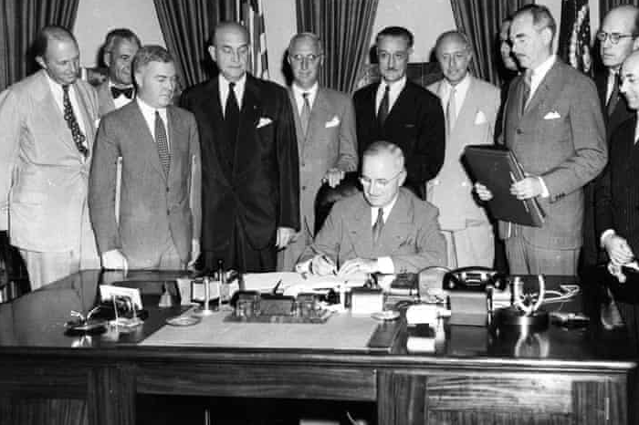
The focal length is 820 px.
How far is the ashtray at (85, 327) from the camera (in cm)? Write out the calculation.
Opposite edges: (65, 329), (106, 327)
Actual span ≈ 13.8 cm
Span in the image = sqrt((106 - 65)^2 + (329 - 327)^2) = 41 px
Distance = focal length * actual span / span in the image = 820 * 13.8 / 41 = 276.0 cm
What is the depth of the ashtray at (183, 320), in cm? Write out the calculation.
Opposite edges: (166, 322), (201, 319)
Actual span ≈ 12.1 cm
Span in the image = sqrt((201 - 166)^2 + (322 - 319)^2) = 35 px
Distance = focal length * actual span / span in the image = 820 * 12.1 / 35 = 283.5 cm
